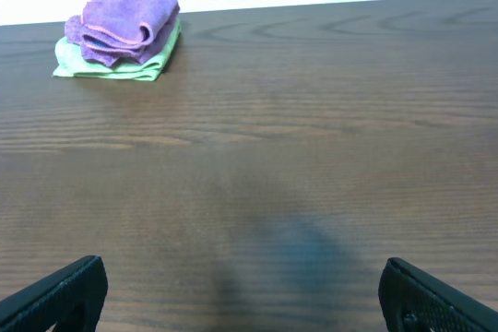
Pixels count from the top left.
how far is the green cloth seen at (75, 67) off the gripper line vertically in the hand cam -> 1.6 centimeters up
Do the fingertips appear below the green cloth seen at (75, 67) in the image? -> Yes
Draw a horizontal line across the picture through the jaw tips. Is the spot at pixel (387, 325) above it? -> No
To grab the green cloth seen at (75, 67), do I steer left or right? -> Left
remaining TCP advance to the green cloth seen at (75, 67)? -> 34.8 centimeters
